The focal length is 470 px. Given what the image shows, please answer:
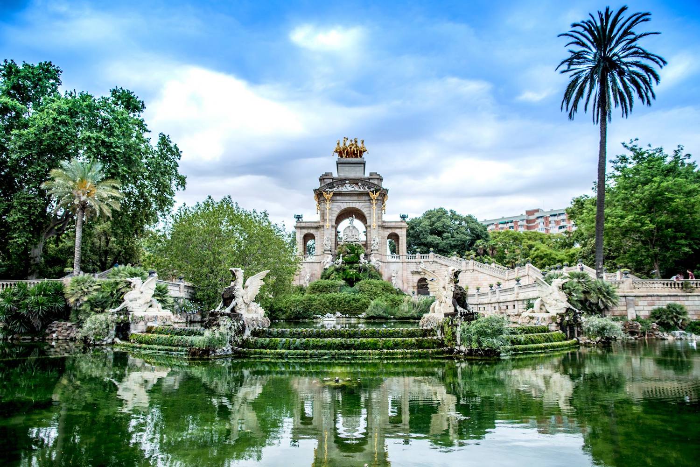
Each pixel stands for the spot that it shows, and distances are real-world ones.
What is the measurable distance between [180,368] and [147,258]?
62.4ft

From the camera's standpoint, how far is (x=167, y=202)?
3156 centimetres

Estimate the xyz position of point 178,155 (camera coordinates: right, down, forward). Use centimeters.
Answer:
(-1189, -539, 3244)

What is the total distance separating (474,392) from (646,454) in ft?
12.6

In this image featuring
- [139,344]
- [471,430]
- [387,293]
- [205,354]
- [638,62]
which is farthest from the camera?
[387,293]

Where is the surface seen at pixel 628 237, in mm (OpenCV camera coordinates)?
(17029, 271, 28625)

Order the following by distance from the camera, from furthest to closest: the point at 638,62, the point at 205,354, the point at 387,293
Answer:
the point at 387,293 > the point at 638,62 > the point at 205,354

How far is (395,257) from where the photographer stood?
50594mm

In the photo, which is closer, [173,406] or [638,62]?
[173,406]

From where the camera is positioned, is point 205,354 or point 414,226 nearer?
point 205,354

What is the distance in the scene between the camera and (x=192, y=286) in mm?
28156

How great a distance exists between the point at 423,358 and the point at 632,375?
5.63 meters

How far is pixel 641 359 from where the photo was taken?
13.8 metres

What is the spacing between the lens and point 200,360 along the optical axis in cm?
1453

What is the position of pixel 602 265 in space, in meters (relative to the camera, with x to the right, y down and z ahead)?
(12.93, 1.64, 23.94)

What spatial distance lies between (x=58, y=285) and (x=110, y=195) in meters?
6.28

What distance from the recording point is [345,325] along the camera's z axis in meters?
25.5

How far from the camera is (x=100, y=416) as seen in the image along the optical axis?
7418 millimetres

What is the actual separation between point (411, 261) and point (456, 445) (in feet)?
143

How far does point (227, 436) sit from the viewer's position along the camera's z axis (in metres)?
6.43

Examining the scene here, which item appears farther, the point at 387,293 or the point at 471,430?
the point at 387,293

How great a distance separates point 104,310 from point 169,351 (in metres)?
7.06

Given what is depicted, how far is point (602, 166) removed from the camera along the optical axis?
81.9 feet
